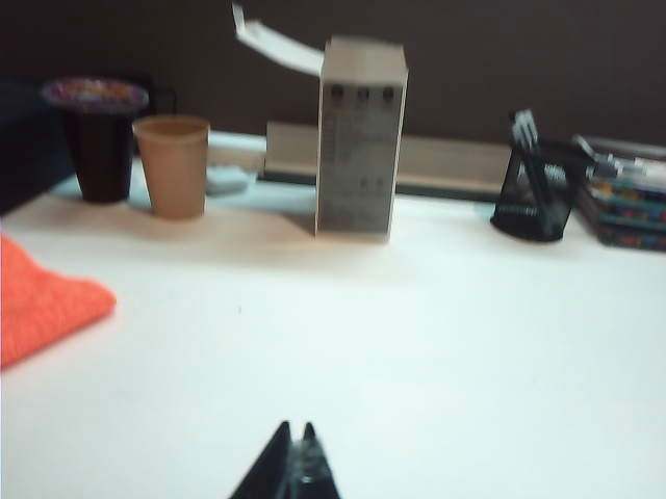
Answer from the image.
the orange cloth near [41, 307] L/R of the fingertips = left
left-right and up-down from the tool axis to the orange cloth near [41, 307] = left 198 mm, then down 112 mm
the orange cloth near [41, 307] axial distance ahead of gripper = 199 mm
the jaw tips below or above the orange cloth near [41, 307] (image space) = below
